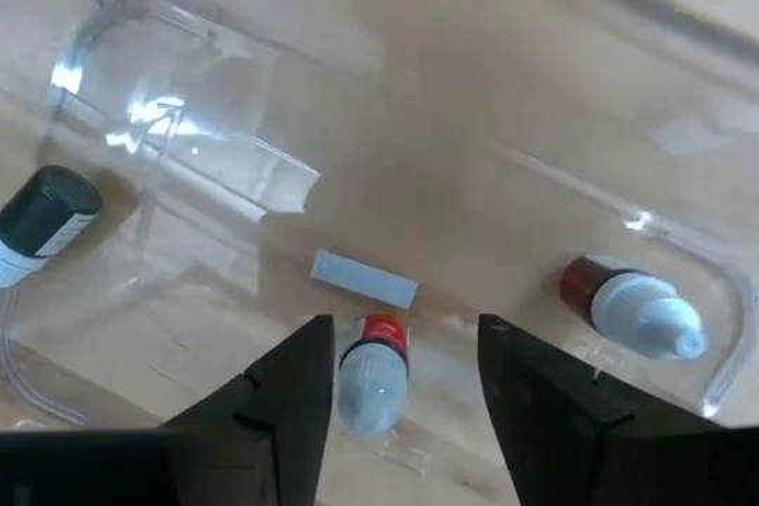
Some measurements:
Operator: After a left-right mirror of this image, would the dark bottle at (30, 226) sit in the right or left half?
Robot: right
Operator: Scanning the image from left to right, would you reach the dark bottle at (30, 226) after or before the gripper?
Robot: before
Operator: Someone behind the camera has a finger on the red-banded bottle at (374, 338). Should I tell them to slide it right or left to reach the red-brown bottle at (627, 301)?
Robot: right
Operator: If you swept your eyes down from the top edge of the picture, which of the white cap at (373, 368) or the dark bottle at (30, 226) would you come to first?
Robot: the dark bottle
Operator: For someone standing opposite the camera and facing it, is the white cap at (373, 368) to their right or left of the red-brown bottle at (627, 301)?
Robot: right
